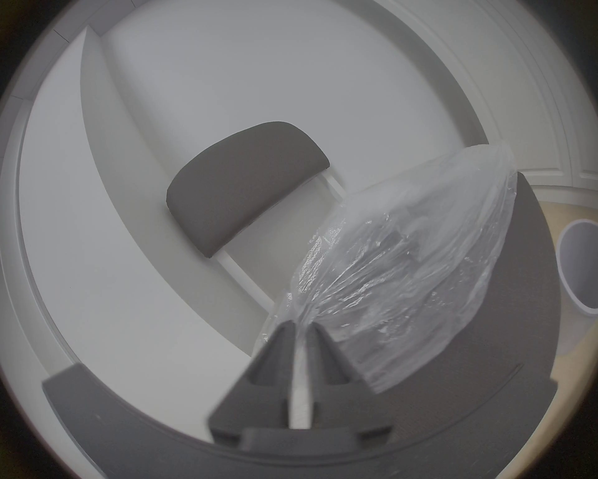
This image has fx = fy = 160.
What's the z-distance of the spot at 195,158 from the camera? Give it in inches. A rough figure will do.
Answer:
The spot at 195,158 sits about 12 in away.
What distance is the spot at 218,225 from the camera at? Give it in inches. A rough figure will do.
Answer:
Estimated at 11 in.
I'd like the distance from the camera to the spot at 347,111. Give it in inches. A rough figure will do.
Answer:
18 in or so.
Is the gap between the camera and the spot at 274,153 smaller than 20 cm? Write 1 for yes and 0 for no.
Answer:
0
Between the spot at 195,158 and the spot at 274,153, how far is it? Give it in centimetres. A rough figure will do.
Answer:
Roughly 18 cm in a straight line.
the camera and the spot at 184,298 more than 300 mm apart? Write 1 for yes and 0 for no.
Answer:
0
